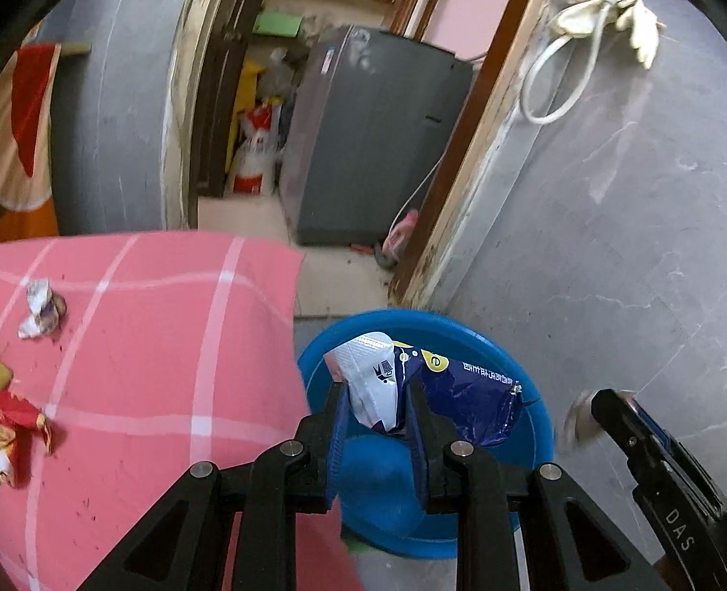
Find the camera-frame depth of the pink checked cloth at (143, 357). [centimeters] 12.3
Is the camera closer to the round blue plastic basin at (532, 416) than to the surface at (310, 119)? yep
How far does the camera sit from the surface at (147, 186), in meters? 0.465
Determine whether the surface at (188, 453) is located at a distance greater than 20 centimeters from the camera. nope
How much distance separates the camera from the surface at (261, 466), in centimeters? 6.4
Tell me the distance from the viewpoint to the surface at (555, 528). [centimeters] 3.8
